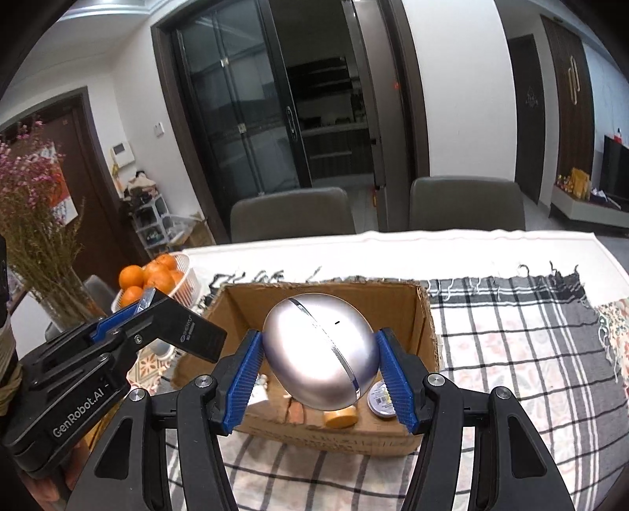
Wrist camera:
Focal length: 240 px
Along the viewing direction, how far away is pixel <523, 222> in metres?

About 0.51 m

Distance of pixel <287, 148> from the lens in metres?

About 1.36 m

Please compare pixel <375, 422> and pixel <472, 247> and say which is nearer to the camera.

Pixel <375, 422>

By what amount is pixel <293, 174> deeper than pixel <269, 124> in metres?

About 0.21 m

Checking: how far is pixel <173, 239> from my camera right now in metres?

About 1.55 m

